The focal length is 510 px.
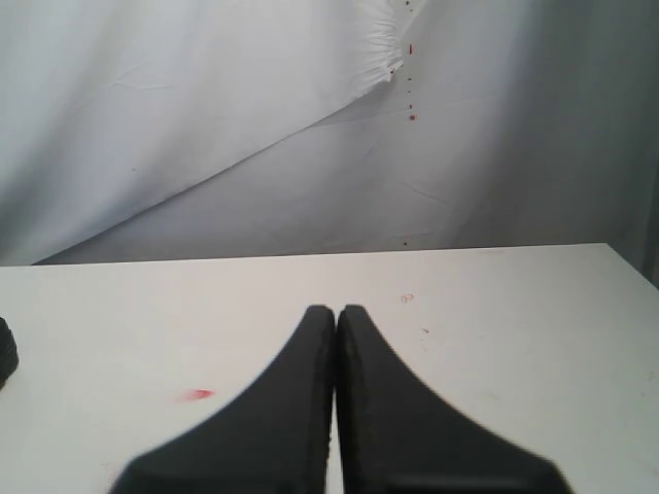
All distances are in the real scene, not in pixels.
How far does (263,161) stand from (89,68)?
0.324 meters

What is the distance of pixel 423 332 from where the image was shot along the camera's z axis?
20.75 inches

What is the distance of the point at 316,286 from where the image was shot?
0.639m

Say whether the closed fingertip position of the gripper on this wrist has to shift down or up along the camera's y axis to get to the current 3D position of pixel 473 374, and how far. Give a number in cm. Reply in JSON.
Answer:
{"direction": "down", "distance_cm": 10.2}

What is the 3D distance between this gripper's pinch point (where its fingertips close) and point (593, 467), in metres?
0.346

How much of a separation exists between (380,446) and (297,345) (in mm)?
36

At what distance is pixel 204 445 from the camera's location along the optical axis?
0.061 meters

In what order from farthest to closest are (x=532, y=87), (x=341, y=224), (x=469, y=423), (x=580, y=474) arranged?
1. (x=341, y=224)
2. (x=532, y=87)
3. (x=580, y=474)
4. (x=469, y=423)

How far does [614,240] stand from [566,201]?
12.6cm

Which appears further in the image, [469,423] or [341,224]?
[341,224]

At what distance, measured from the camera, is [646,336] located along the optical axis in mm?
508

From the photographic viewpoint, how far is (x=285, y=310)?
59.3cm

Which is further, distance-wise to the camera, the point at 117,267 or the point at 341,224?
the point at 341,224

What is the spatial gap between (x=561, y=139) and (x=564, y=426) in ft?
2.031

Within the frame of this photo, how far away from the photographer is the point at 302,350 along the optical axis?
9.2cm

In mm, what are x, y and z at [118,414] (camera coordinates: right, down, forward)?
(-184, 166, 451)

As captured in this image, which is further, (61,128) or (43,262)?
(43,262)

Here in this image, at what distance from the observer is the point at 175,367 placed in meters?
0.508

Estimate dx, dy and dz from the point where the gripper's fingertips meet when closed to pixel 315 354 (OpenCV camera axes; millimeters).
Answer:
(-4, -11, -29)

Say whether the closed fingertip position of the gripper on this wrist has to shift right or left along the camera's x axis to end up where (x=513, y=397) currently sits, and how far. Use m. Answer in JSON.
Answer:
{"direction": "right", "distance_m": 0.157}

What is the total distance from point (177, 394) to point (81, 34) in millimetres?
652

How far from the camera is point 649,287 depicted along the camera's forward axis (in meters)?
0.591

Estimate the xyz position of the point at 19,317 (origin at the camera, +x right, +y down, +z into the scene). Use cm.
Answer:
(-36.9, 10.9, 61.1)

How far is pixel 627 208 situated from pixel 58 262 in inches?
43.01

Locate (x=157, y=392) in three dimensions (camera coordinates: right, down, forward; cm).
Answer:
(-15.9, 15.5, 47.5)

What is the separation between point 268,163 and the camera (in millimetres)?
926

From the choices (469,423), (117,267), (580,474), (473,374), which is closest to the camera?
(469,423)
